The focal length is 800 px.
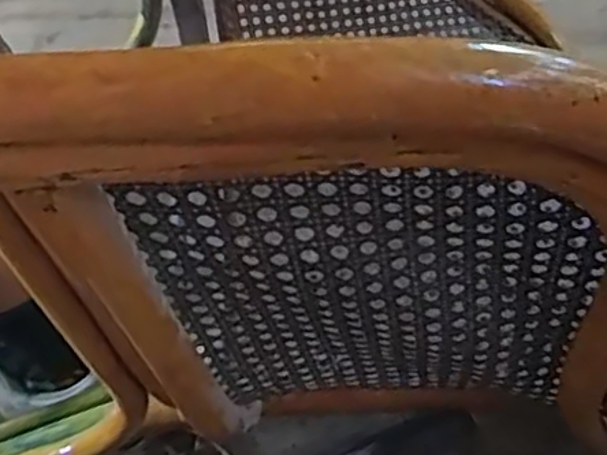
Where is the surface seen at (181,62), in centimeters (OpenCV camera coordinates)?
(-3.7, -5.1, 25.0)

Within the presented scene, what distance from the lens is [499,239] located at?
363mm

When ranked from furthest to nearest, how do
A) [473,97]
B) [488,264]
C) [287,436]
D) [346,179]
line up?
[287,436]
[488,264]
[346,179]
[473,97]

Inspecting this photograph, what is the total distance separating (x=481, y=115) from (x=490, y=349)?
21.7 centimetres

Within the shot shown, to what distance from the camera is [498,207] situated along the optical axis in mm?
342

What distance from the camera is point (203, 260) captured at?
367mm

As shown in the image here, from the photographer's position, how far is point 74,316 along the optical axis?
16.39 inches

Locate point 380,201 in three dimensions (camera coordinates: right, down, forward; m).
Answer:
(0.033, -0.011, 0.342)

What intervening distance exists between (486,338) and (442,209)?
114 mm

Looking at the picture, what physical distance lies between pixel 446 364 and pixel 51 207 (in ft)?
0.85

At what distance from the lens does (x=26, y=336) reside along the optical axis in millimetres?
619

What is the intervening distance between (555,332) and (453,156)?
0.637 feet

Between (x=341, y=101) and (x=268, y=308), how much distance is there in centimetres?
17.9

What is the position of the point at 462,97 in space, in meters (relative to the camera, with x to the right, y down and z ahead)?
(0.050, -0.041, 0.249)

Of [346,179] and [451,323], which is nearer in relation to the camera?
[346,179]

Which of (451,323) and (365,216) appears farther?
(451,323)

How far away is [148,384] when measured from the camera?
0.48 m

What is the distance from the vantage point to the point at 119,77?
0.823 ft

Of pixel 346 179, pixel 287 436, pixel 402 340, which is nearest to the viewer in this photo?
pixel 346 179

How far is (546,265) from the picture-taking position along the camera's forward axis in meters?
0.38

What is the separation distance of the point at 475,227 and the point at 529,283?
0.197ft

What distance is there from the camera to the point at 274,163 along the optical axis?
0.27 metres
